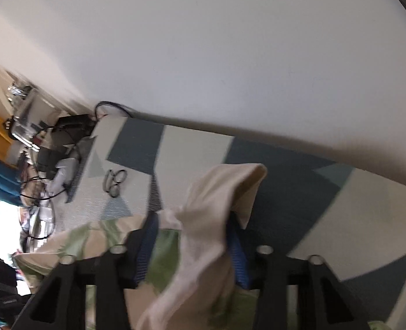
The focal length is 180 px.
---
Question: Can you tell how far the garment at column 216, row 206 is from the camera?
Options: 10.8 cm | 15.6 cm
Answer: 10.8 cm

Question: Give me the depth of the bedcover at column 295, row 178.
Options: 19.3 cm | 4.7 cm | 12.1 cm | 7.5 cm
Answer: 12.1 cm

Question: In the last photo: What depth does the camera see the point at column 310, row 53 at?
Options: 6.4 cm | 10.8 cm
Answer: 6.4 cm

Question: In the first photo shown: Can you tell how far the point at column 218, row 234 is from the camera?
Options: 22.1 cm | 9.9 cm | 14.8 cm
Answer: 9.9 cm

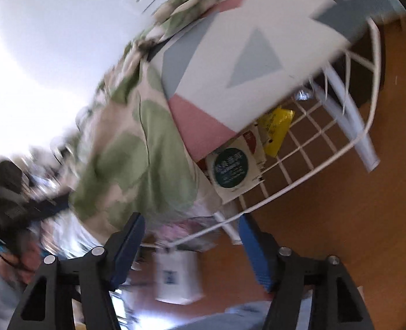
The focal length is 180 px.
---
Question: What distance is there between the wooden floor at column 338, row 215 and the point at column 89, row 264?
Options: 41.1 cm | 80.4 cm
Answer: 80.4 cm

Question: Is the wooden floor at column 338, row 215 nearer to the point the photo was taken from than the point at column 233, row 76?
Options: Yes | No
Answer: No

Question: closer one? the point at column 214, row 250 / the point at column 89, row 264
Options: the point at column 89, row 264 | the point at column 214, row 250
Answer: the point at column 89, row 264

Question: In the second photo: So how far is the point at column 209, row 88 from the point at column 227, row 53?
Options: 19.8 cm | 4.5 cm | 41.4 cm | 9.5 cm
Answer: 4.5 cm

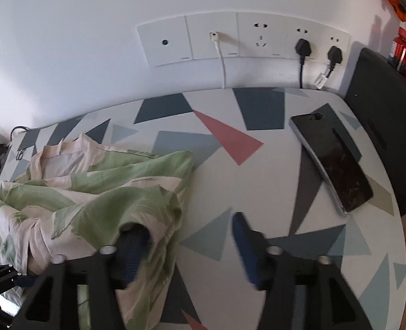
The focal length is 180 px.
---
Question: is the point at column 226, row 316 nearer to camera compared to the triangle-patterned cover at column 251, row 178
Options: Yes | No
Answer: Yes

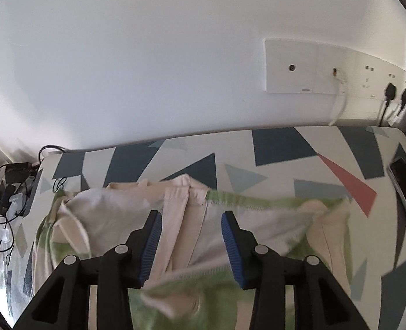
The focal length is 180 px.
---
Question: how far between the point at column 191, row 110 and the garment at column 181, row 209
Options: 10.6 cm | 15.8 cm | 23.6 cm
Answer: 15.8 cm

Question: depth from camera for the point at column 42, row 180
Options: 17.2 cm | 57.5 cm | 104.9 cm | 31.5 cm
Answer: 31.5 cm

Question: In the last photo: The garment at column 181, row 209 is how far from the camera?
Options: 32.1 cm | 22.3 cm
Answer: 22.3 cm

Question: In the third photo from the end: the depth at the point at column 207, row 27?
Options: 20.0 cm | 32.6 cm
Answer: 20.0 cm

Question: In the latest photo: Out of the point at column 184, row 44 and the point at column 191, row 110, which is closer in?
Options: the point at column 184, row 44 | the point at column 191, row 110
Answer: the point at column 184, row 44

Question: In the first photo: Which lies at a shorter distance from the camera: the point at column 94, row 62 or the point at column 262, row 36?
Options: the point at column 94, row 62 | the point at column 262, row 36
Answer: the point at column 262, row 36

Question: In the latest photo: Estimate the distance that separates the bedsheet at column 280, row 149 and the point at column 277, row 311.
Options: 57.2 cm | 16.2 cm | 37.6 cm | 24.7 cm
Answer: 24.7 cm

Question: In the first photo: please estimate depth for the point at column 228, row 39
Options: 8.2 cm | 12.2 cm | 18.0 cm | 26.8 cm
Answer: 8.2 cm

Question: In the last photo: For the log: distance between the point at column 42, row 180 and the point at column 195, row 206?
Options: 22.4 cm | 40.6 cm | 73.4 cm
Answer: 40.6 cm

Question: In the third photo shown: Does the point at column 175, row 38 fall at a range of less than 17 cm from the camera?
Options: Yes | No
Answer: No

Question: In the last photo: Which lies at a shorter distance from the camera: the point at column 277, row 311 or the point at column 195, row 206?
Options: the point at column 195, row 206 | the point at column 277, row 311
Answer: the point at column 277, row 311

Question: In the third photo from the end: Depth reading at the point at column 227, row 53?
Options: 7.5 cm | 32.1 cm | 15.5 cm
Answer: 15.5 cm

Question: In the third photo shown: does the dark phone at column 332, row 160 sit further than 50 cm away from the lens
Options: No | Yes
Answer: No

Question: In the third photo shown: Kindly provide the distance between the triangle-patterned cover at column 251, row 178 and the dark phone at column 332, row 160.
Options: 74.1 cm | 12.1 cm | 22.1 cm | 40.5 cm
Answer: 12.1 cm

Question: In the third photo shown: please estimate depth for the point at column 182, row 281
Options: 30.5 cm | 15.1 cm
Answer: 15.1 cm

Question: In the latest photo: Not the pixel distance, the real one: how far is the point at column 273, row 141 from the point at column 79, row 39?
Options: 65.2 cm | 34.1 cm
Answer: 34.1 cm

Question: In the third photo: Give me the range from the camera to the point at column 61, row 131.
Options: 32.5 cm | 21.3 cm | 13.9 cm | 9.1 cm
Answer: 32.5 cm

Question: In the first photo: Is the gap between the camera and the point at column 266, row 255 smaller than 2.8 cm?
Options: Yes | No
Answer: No

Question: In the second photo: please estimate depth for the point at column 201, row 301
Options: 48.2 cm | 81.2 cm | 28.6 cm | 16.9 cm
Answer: 81.2 cm

